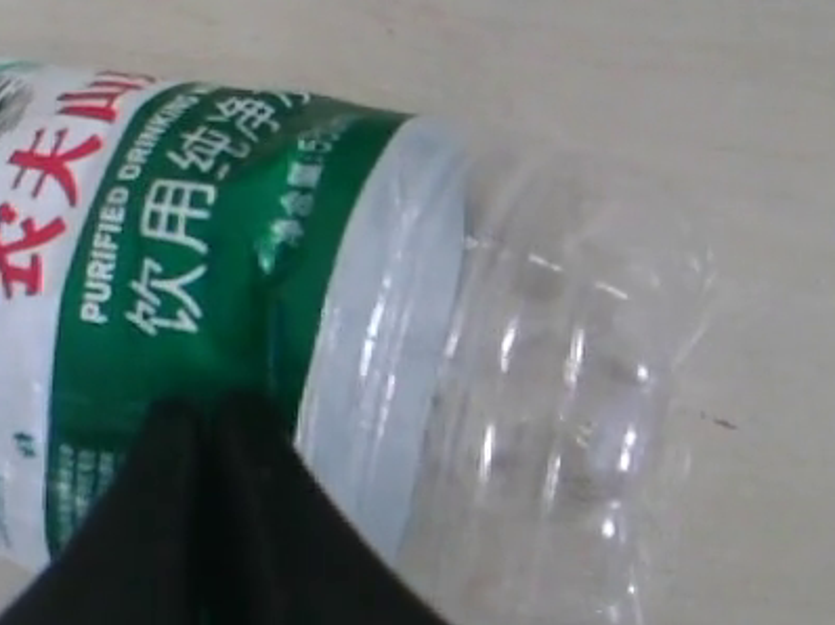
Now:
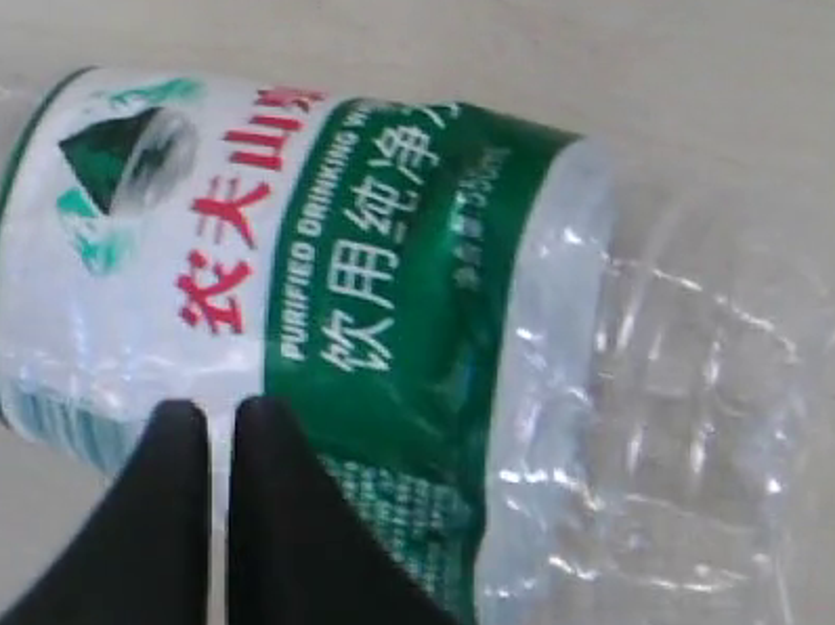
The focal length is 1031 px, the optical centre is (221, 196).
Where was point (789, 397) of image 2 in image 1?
[648, 383]
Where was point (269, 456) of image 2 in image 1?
on the gripper
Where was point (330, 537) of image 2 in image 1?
on the gripper
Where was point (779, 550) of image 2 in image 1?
[641, 561]
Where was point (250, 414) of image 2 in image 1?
on the gripper
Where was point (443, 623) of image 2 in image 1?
on the gripper
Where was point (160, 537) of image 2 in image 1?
on the gripper
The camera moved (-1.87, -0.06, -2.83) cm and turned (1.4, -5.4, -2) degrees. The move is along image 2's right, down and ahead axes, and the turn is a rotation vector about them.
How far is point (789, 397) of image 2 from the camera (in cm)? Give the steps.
Same point in image 1: (648, 383)
Lens distortion: small
Without the rotation = (648, 383) rotated by (-1.4, 5.4, 2) degrees = (762, 436)
Shift in y = 436 − 397 = 39 px
Pixels from centre = 436 − 196 = 240 px
Depth = (focal length × move down − pixels from centre × move ahead) ÷ shift = (1031 × (-0.06) − 240 × (-2.83)) ÷ 39 = (-61.86 − (-679.2)) ÷ 39 = 617.34 ÷ 39 = 15.8 cm
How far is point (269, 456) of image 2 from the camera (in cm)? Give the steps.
Same point in image 1: it moves with the camera, so can't triangulate
Estimated depth ≈ 10.0 cm
